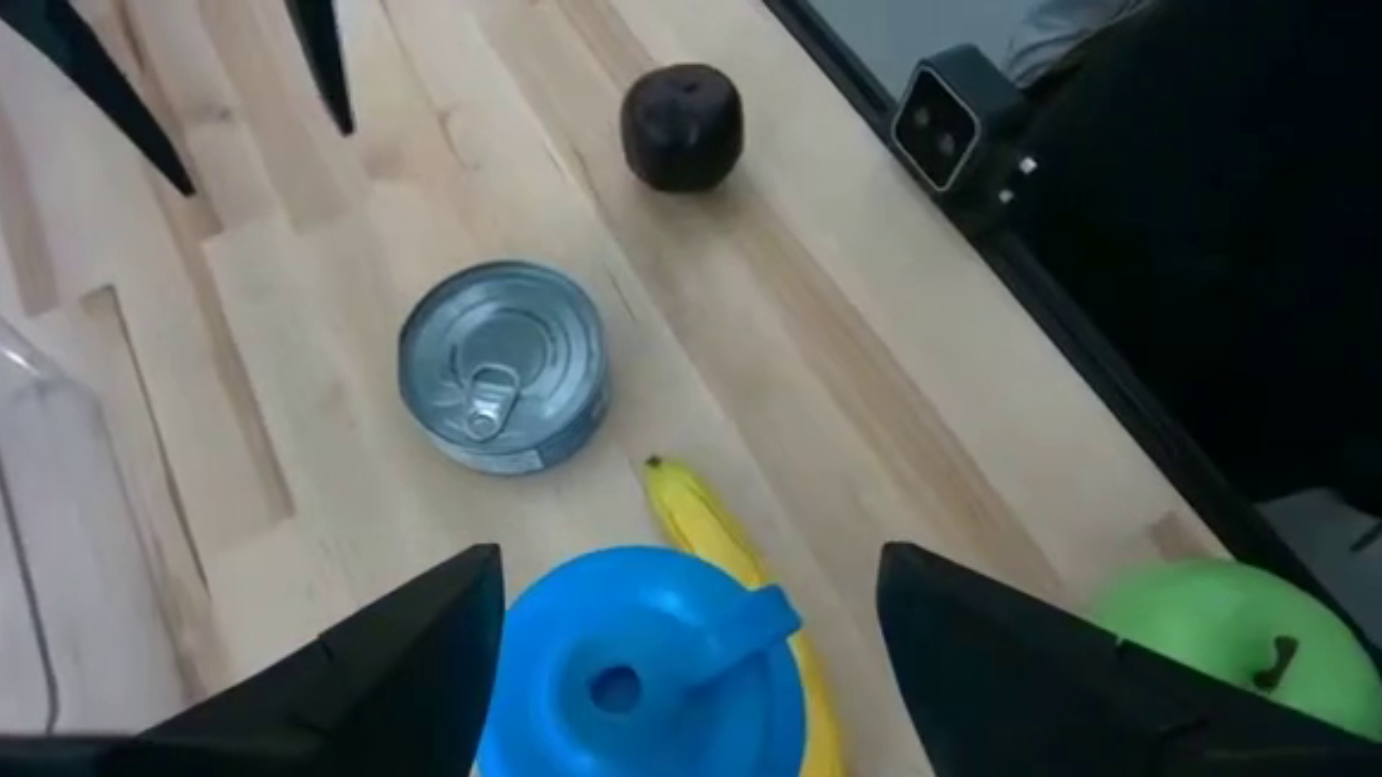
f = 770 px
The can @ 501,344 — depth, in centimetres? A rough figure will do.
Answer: The z-distance from the camera to the can @ 501,344 is 31 centimetres.
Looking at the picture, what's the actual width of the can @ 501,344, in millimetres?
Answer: A gripper closing on the can @ 501,344 needs an opening of about 83 millimetres.
